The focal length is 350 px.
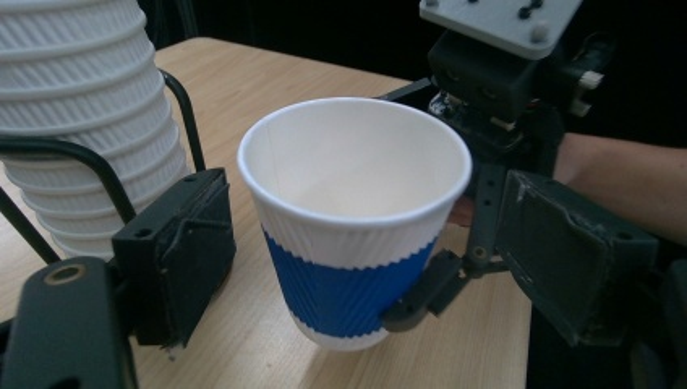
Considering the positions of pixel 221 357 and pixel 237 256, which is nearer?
pixel 221 357

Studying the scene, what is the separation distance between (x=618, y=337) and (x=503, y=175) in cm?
8.7

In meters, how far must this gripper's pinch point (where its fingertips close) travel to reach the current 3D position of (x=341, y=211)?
0.058

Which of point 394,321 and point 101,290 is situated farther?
point 394,321

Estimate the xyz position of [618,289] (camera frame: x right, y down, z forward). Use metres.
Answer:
(0.058, 0.020, 0.073)

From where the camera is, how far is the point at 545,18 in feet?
0.423

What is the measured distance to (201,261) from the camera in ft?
0.284

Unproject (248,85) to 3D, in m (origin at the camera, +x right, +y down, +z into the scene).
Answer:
(-0.132, -0.153, 0.489)

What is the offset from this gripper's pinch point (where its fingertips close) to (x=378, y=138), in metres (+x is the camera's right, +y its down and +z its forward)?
(0.005, -0.027, 0.043)

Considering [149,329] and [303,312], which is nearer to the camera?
[149,329]

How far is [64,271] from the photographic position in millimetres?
67

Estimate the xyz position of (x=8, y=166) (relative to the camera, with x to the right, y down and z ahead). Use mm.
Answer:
(-145, -12, 151)

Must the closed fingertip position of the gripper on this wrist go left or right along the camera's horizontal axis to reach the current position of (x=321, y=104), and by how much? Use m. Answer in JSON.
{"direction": "left", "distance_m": 0.019}

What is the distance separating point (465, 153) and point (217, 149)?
30.1 centimetres

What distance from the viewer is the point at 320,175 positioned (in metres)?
0.160

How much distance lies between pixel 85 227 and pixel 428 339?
0.655ft

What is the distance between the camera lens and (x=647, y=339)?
2.68 inches

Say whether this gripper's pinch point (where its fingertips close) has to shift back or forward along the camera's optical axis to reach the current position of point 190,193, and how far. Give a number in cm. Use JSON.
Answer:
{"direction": "back", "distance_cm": 2.5}

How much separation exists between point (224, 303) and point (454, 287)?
156 mm

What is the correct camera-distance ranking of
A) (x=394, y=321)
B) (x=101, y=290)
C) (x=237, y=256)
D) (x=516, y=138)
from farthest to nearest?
(x=237, y=256) > (x=516, y=138) > (x=394, y=321) > (x=101, y=290)

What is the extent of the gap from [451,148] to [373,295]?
0.061 m

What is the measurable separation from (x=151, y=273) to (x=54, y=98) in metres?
0.109

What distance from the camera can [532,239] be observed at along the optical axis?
0.093m

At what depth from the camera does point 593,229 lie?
75mm

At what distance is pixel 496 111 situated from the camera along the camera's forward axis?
158mm

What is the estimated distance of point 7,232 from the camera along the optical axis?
0.270 meters

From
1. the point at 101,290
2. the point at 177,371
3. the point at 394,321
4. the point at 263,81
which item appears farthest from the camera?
the point at 263,81
